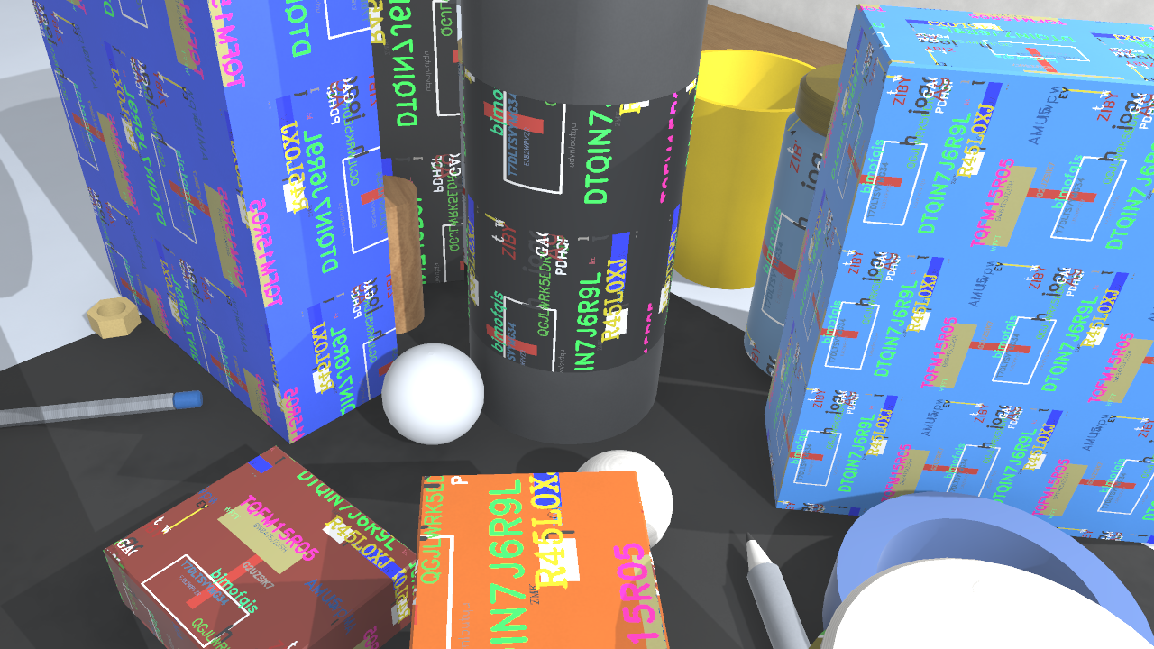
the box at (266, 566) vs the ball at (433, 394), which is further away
the ball
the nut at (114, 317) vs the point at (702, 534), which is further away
the nut at (114, 317)
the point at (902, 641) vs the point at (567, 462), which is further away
the point at (567, 462)
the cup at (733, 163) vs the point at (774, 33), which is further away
the point at (774, 33)
